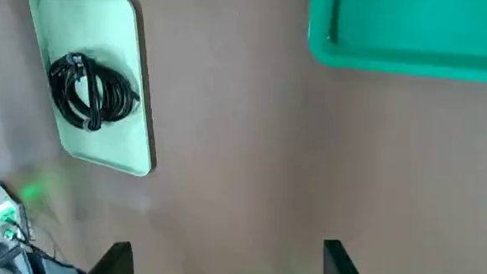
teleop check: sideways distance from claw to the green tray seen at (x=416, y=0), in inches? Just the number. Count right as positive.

8.6

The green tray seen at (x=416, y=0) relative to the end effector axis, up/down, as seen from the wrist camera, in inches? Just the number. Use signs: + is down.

-7.3

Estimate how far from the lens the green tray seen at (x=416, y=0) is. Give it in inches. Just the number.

15.9

